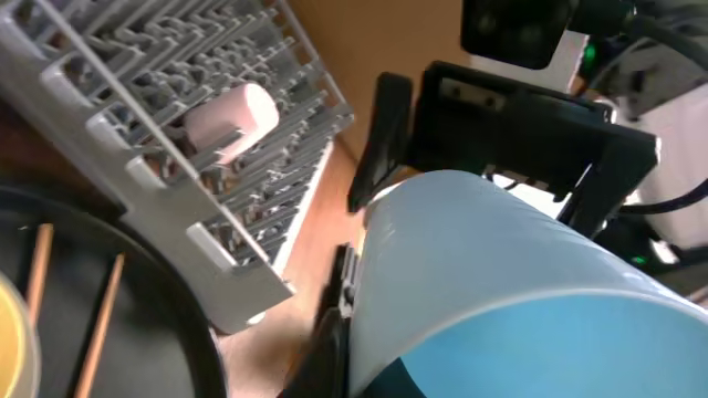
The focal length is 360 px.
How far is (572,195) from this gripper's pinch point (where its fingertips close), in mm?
136

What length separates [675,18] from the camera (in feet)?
0.713

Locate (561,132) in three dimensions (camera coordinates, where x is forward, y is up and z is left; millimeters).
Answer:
(188, 36, -109)

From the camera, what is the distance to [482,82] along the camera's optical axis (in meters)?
0.207

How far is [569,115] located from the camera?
0.601ft

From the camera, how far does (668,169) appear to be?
28.9 centimetres

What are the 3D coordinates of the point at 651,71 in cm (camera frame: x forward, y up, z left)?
(22.7, 8.3, -19.0)

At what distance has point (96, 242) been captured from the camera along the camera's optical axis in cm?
29.6

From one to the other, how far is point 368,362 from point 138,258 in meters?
0.317

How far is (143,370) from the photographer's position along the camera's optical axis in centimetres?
29.0

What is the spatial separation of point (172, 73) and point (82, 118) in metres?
0.197

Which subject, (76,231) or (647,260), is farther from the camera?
(647,260)

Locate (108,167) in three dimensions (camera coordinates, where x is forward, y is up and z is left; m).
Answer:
(0.289, 0.027, 0.199)

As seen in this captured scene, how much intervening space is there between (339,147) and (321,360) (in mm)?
840

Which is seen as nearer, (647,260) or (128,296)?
(128,296)

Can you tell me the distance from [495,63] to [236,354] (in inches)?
14.37

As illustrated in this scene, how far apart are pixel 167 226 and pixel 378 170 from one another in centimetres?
21.2

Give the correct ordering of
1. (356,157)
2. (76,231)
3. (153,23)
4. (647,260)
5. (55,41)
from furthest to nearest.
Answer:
1. (356,157)
2. (153,23)
3. (647,260)
4. (76,231)
5. (55,41)

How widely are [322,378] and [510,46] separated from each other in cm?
17.7

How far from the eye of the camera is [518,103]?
19.3cm

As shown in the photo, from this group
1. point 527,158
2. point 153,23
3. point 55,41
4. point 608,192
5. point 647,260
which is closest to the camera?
point 608,192

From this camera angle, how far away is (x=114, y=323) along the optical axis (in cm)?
28.4

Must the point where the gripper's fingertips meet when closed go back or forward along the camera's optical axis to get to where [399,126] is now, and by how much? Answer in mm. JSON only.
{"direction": "forward", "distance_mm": 116}

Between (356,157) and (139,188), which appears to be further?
(356,157)

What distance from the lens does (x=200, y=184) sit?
292 millimetres

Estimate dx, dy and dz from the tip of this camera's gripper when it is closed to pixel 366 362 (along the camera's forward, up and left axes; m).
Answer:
(-0.031, 0.005, -0.003)

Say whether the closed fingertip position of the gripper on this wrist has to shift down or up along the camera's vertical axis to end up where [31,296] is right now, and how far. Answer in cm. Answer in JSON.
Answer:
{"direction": "down", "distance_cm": 3.2}
